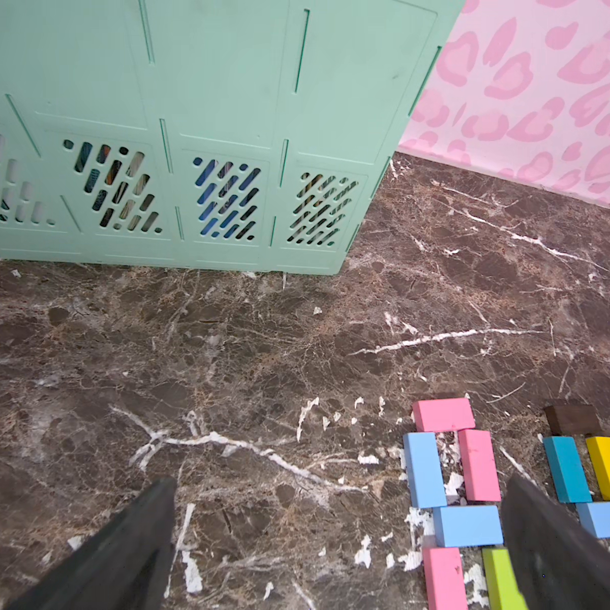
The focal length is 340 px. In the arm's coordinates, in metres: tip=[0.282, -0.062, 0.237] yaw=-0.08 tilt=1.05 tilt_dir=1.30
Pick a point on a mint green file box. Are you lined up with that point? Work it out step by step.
Mint green file box: pixel (181, 106)
Going straight down, the gripper lands at: (255, 517)
Error right in the picture ≈ -0.091 m
Error up in the picture ≈ 0.204 m
Picture right, in the arm's axes = (cos(yaw), sin(yaw)) = (cos(-0.08), sin(-0.08)) = (0.997, -0.080)
Picture up, in the arm's axes = (-sin(yaw), cos(yaw)) = (0.080, 0.997)
Move = error right × picture right + error up × picture up = -0.091 × (0.997, -0.080) + 0.204 × (0.080, 0.997) = (-0.074, 0.211) m
Goal = tip + move = (0.282, -0.062) + (-0.074, 0.211) = (0.208, 0.149) m
Length of the move = √((-0.074)² + 0.211²) = 0.224 m
Lined up (within 0.02 m)? 0.224 ≥ 0.02, so no
